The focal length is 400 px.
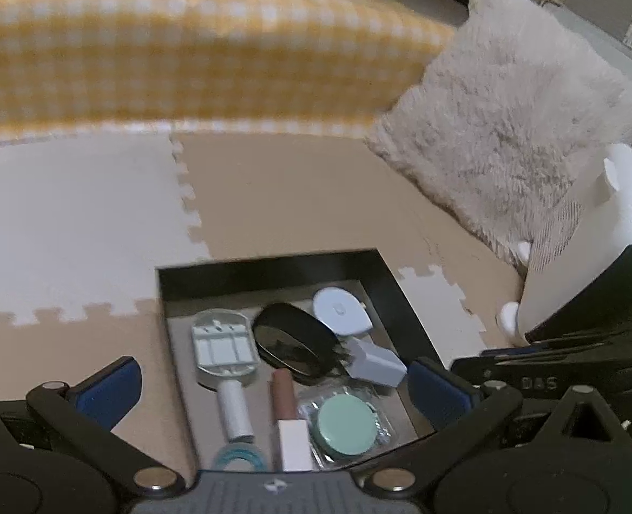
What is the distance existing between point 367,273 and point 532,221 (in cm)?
30.8

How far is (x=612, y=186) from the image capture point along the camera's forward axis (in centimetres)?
33.1

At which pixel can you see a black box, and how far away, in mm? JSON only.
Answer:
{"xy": [400, 299], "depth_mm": 346}

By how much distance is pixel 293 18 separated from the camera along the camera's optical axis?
451 millimetres

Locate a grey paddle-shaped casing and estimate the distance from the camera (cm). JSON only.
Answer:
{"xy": [222, 348], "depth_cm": 31.3}

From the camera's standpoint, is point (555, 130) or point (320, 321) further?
point (555, 130)

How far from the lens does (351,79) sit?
0.566 m

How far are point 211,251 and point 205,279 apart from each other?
0.096 meters

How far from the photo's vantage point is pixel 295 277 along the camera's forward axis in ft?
1.183

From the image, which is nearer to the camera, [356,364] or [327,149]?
[356,364]

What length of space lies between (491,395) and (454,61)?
582mm

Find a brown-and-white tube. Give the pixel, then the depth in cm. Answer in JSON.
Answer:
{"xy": [289, 418], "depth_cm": 28.4}

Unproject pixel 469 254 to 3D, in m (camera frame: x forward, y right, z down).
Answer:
(0.540, 0.217, -0.004)

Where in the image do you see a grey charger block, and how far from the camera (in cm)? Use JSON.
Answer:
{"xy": [376, 362], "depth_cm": 31.8}

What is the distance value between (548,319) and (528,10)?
0.454 metres

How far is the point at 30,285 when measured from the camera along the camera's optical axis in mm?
307

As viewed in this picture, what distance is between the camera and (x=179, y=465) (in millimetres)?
255

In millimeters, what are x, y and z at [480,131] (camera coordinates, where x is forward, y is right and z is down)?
(521, 236, -176)

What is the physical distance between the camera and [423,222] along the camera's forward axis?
0.558 meters

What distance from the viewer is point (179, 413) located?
0.281 meters

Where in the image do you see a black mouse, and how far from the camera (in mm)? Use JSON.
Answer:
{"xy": [292, 343], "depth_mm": 328}

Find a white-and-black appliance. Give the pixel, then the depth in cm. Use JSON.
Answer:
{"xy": [611, 251], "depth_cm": 30.1}

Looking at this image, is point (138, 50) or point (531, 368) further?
point (138, 50)
